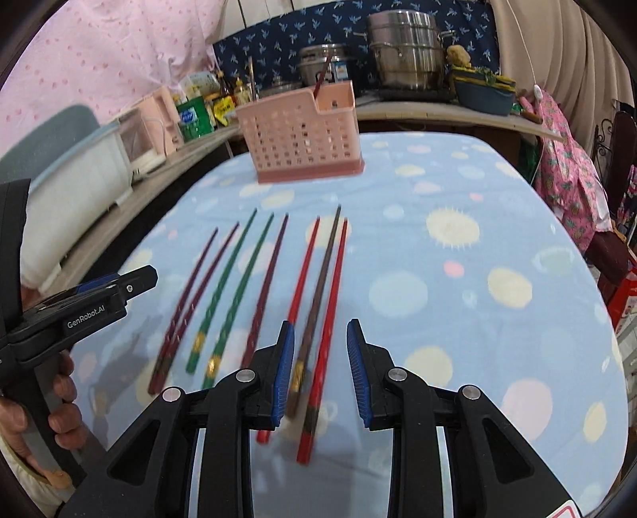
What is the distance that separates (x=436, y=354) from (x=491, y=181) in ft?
0.96

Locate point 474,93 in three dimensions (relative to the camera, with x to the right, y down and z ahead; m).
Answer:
(0.483, -0.544, 0.509)

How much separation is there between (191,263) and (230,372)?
0.565 ft

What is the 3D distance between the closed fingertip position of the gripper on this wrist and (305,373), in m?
0.05

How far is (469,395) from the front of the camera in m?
0.06

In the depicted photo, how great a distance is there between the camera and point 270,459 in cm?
12.1

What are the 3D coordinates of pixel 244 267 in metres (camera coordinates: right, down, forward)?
(-0.081, -0.001, 0.258)

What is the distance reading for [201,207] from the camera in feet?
1.33

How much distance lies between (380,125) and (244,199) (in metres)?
0.48

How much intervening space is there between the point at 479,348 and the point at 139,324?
13.35 inches

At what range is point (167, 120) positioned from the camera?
593 millimetres

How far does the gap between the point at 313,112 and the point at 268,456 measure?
38.7 cm

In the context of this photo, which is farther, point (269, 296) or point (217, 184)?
point (217, 184)

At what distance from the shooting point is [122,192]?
411 mm

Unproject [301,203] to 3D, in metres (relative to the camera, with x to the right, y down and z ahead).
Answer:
(-0.025, -0.086, 0.324)

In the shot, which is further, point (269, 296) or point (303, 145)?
point (303, 145)

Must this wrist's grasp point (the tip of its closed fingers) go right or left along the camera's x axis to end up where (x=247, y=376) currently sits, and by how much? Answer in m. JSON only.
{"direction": "left", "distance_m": 0.026}

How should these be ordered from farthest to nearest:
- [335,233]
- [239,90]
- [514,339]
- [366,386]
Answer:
[239,90] → [335,233] → [514,339] → [366,386]

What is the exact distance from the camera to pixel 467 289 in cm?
18.0

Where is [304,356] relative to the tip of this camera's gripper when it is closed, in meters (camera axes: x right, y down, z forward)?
(-0.012, 0.027, 0.042)

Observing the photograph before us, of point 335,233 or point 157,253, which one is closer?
point 335,233

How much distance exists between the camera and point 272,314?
8.13 inches

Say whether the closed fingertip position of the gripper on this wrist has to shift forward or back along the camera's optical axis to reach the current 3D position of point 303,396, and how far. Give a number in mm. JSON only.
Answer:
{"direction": "forward", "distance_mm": 22}

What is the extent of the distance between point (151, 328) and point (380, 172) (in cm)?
37.4

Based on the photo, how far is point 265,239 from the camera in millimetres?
285

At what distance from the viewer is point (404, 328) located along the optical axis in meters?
0.17

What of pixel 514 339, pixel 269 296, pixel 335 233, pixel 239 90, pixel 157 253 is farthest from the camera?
pixel 239 90
